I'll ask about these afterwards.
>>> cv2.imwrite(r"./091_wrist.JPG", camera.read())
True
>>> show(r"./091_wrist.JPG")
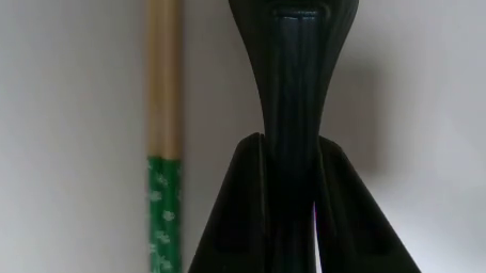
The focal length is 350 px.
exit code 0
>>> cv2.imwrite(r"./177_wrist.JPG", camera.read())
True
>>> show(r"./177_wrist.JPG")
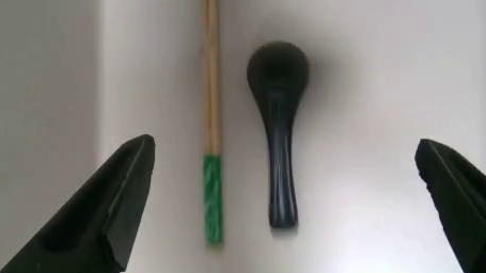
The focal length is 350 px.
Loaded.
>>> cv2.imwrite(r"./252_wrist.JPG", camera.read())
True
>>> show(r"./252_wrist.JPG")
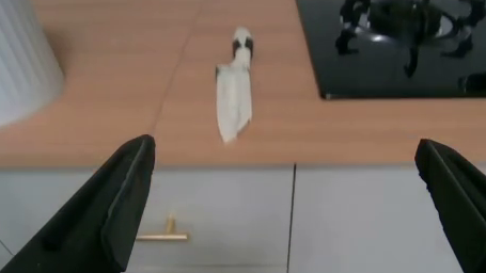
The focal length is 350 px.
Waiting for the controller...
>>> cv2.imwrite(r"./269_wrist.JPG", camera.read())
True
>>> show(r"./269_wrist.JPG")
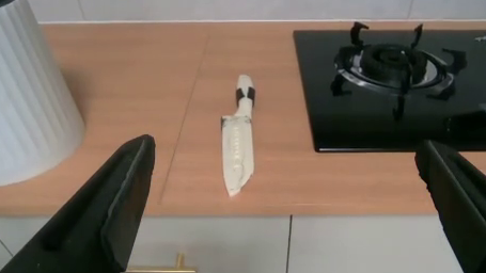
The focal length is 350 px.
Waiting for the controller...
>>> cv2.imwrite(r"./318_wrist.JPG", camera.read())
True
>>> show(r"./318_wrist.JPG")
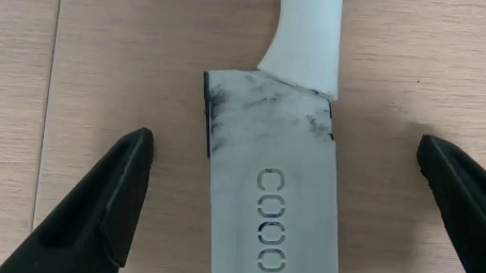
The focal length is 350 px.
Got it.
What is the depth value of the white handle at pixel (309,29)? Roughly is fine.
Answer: 123 mm
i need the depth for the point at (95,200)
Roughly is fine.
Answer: 92 mm
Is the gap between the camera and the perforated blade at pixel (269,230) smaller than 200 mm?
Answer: yes
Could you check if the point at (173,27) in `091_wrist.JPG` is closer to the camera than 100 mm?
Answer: no
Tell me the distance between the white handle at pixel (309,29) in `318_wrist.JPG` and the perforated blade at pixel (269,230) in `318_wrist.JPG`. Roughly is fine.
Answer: 71 mm
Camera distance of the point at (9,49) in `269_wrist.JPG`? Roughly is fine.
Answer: 379 mm
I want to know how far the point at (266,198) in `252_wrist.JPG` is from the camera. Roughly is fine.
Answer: 396 mm
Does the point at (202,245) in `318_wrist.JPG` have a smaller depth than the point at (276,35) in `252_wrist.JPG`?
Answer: yes
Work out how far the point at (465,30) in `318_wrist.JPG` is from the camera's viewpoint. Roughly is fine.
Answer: 139 mm
